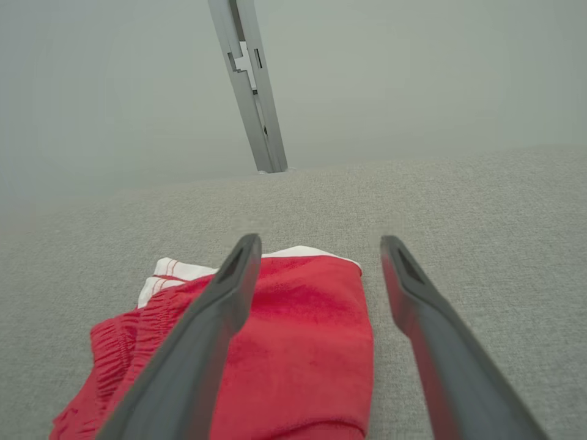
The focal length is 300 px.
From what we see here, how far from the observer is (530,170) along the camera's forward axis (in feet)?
1.02

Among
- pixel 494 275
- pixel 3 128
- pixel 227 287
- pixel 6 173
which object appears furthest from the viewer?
pixel 6 173

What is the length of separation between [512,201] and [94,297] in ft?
1.25

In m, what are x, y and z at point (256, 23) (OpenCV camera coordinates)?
(-0.068, -0.365, 0.560)

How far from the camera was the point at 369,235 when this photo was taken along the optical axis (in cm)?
26.1

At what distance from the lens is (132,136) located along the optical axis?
0.72 metres

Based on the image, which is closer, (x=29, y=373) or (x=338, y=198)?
(x=29, y=373)

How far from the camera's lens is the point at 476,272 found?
0.21 metres

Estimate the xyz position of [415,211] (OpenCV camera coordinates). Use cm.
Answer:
(11.4, -0.7, 27.7)

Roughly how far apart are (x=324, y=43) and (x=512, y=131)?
437mm

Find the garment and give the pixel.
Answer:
[298,342]

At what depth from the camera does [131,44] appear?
606 millimetres

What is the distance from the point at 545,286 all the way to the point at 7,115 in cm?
104.0

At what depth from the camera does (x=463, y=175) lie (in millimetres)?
324

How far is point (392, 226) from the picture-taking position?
0.27 m

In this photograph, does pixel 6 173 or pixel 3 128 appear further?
pixel 6 173

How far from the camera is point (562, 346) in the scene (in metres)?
0.16

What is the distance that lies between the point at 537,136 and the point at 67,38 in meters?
1.00
